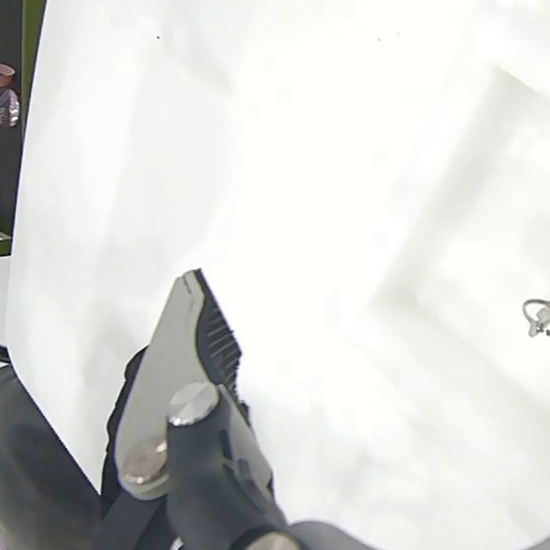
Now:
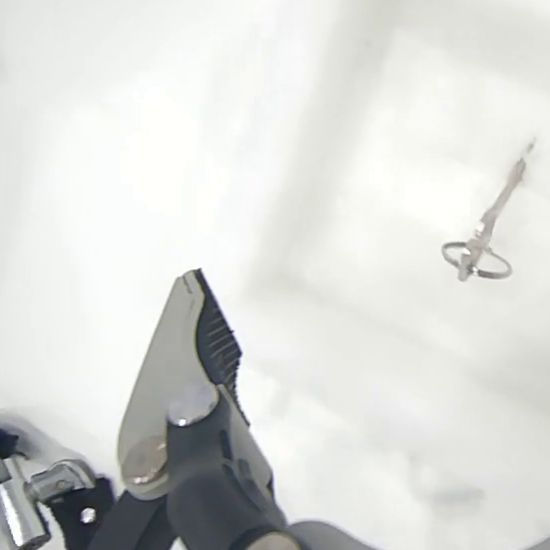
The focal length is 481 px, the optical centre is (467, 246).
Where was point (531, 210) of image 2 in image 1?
out of view
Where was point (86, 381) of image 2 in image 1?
[246, 330]
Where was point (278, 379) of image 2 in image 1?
[384, 374]
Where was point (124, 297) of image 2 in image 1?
[285, 275]
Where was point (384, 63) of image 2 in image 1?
[508, 145]
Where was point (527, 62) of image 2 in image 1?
out of view
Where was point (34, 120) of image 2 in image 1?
[244, 130]
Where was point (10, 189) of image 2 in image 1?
[219, 177]
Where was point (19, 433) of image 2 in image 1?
hidden
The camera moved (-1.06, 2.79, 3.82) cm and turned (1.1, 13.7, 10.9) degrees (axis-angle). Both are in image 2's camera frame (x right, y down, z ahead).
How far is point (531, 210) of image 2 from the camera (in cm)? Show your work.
Match in image 1: out of view, so can't triangulate
Estimated depth ≈ 17.4 cm
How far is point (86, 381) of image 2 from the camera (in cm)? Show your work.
Match in image 1: (246, 330)
Lens distortion: too large to triangulate
Estimated depth ≈ 24.9 cm
